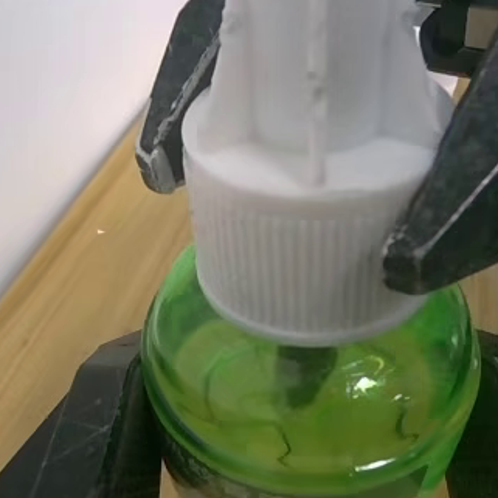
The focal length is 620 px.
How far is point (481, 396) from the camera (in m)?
0.075
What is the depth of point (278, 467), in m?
0.065
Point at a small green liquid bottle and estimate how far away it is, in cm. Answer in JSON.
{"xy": [309, 418], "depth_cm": 6.5}
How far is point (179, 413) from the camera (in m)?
0.070
